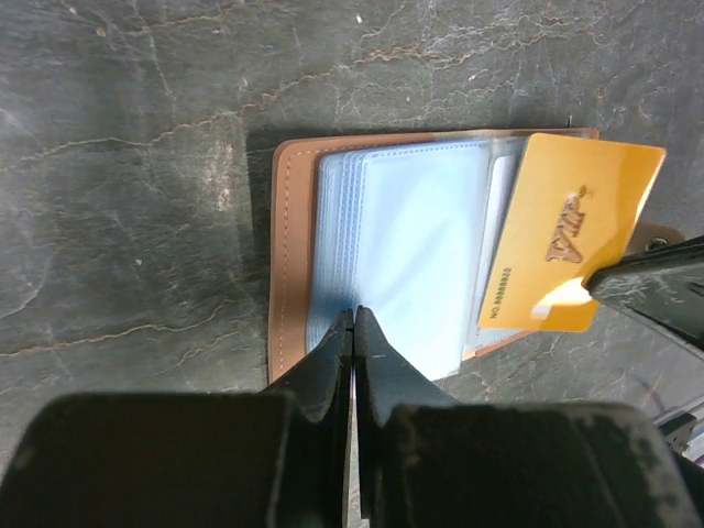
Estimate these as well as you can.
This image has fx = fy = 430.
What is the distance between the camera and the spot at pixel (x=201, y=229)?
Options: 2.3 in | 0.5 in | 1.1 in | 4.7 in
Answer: 4.7 in
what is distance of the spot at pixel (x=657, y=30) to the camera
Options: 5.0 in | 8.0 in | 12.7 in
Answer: 8.0 in
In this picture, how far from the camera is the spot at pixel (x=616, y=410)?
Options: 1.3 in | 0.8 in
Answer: 1.3 in
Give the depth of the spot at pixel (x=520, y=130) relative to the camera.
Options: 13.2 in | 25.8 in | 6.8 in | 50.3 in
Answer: 6.8 in
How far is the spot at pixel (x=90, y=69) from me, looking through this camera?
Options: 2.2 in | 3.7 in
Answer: 3.7 in
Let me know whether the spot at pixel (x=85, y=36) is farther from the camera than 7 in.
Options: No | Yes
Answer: No
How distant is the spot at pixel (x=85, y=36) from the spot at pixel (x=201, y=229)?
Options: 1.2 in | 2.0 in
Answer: 2.0 in
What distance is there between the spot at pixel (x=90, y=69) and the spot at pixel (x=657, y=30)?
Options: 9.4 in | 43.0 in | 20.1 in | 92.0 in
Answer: 9.4 in
